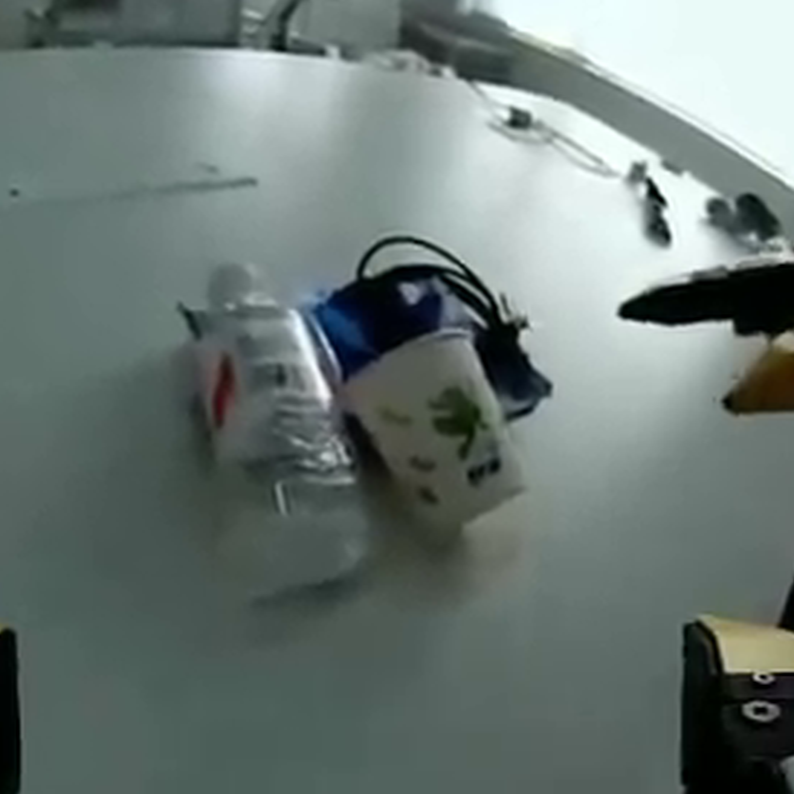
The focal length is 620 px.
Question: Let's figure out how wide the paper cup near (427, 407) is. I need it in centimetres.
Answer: Something like 5.7 centimetres.

